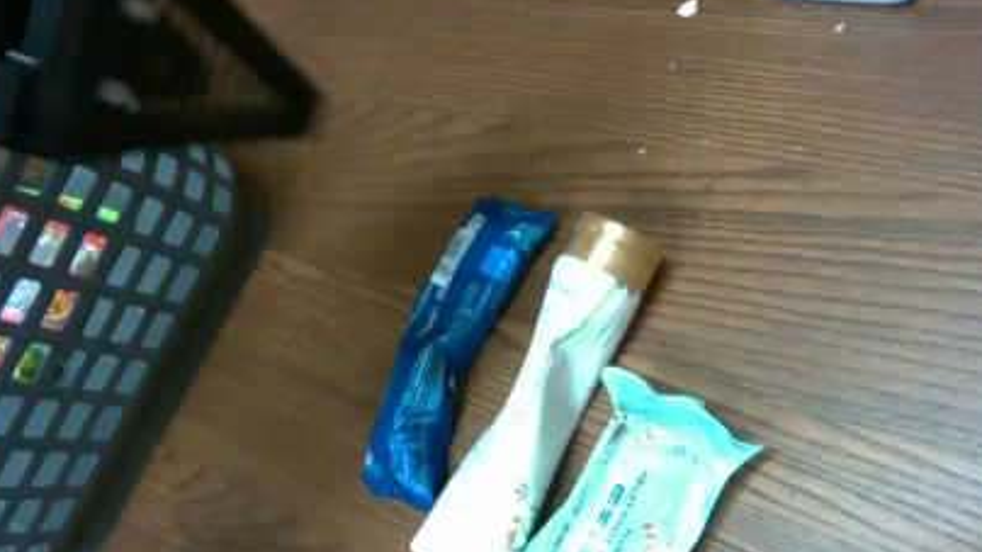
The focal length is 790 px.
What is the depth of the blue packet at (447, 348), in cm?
46.2
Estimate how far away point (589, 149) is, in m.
0.468
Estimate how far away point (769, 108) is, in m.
0.424
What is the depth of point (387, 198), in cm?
53.1
